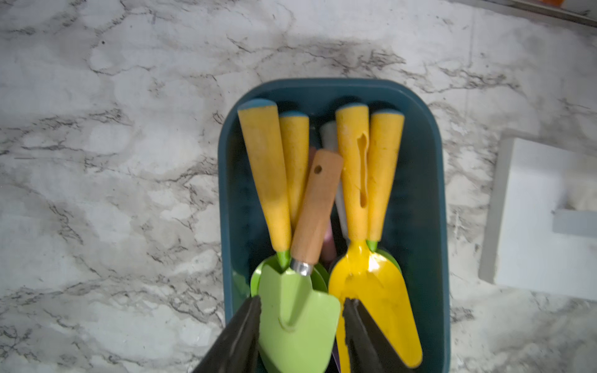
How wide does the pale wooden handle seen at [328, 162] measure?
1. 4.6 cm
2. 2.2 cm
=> 2
